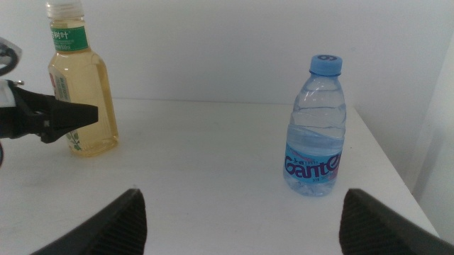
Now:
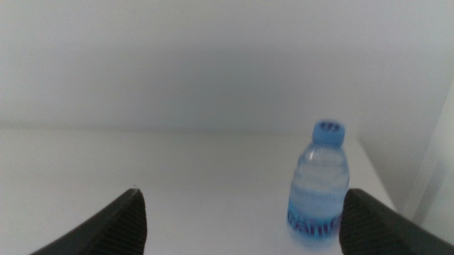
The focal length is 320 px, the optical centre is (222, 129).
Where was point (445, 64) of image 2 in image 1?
[441, 28]
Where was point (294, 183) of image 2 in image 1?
[290, 125]
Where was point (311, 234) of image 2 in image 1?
[308, 175]
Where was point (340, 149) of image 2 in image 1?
[337, 80]
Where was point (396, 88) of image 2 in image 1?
[393, 53]
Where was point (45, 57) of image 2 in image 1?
[41, 22]
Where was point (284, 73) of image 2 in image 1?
[281, 37]
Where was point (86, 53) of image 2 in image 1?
[82, 17]
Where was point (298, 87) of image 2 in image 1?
[295, 52]
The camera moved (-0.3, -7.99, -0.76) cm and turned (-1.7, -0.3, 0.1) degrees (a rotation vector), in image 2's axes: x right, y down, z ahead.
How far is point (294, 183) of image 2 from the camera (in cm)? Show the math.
Same point in image 1: (290, 125)
Lens distortion: small
With the camera's turn undone = (290, 125) rotated by (1.7, 0.3, -0.1) degrees = (292, 115)
Parallax in y = 115 − 183 = -68 px
Pixels from centre = 115 − 129 = -14 px
Depth = (focal length × move down − pixels from centre × move ahead) / parallax = (320 × (-7.99) − (-14) × (-0.76)) / (-68) = (-2556.8 − 10.64) / (-68) = -2567.44 / (-68) = 37.8 cm
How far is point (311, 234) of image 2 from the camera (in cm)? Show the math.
Same point in image 1: (308, 175)
Lens distortion: small
With the camera's turn undone = (308, 175) rotated by (1.7, 0.3, -0.1) degrees = (310, 165)
Parallax in y = 165 − 234 = -69 px
Pixels from centre = 165 − 129 = 36 px
Depth = (focal length × move down − pixels from centre × move ahead) / parallax = (320 × (-7.99) − 36 × (-0.76)) / (-69) = (-2556.8 − (-27.36)) / (-69) = -2529.44 / (-69) = 36.7 cm
